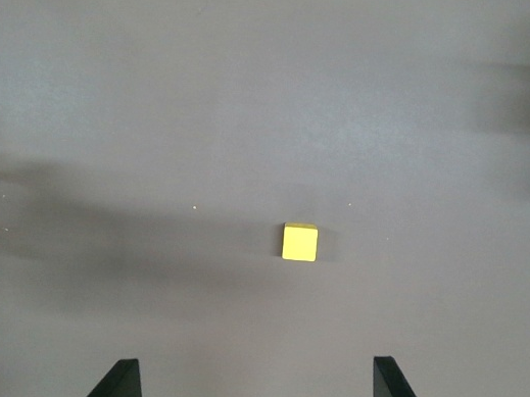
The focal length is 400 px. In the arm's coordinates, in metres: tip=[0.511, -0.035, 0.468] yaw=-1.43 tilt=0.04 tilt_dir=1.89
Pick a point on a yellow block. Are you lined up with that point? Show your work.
Yellow block: pixel (299, 237)
Where the gripper would land: (286, 221)
Gap right in the image ≈ 0.021 m
Gap up in the image ≈ -0.017 m
Image right, in the arm's axes = (cos(yaw), sin(yaw)) = (cos(-1.43), sin(-1.43)) = (0.140, -0.990)
Image up, in the arm's axes = (-sin(yaw), cos(yaw)) = (0.990, 0.140)
Move = gap right * image right + gap up * image up = 0.021 * (0.140, -0.990) + (-0.017) * (0.990, 0.140) = (-0.014, -0.023) m
Target = tip + move = (0.511, -0.035) + (-0.014, -0.023) = (0.497, -0.058) m
Distance to move = sqrt((-0.014)^2 + (-0.023)^2) = 0.027 m
Lined up (within 0.02 m)? 0.027 >= 0.02, so no
